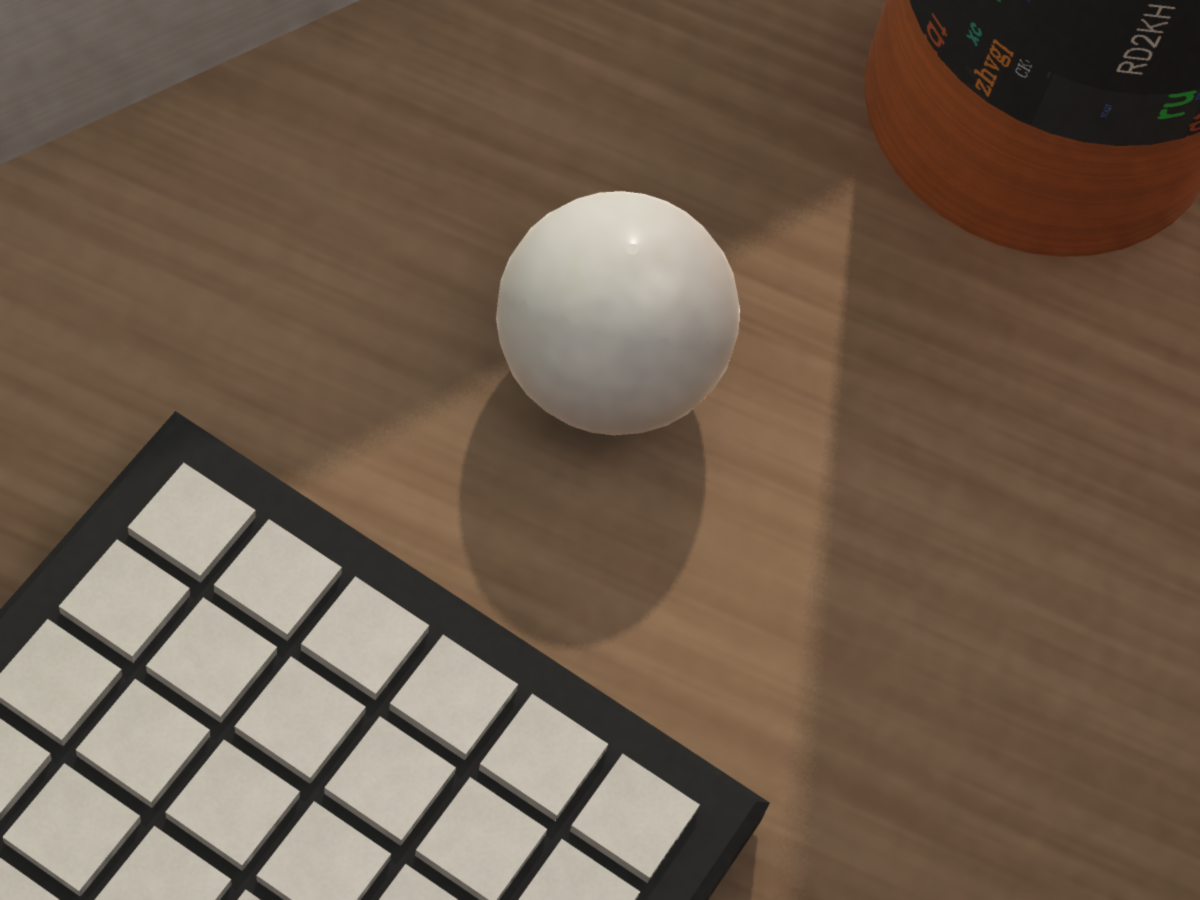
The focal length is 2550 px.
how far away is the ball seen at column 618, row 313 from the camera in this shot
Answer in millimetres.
454

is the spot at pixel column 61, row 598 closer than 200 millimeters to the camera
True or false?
false

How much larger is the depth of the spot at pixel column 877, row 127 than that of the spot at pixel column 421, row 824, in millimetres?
92

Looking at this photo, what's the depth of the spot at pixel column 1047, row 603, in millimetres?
484

